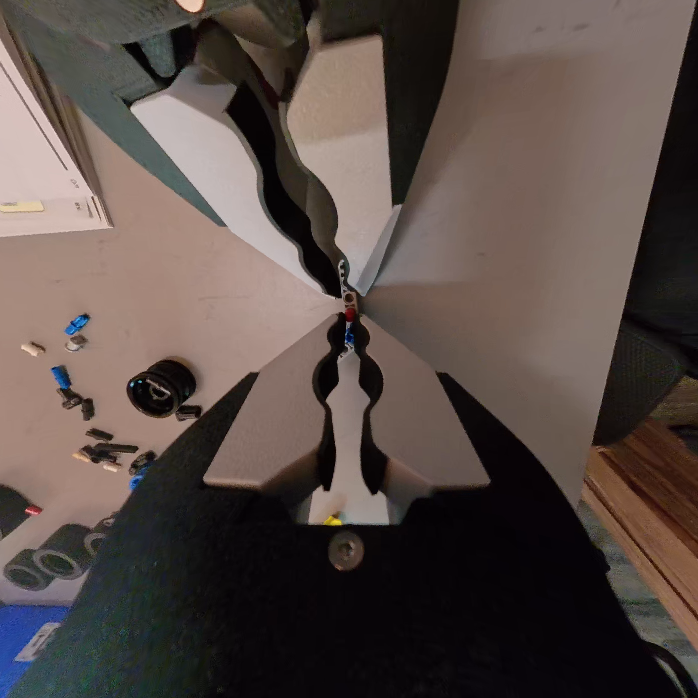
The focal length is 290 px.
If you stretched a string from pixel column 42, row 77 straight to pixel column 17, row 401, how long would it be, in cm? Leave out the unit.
20.4
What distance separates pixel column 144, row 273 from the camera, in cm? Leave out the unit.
16.5
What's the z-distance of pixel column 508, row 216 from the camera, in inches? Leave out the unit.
5.4
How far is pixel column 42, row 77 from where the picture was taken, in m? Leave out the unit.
0.130
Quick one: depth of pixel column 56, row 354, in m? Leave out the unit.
0.192
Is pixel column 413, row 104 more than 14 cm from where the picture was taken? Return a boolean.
False
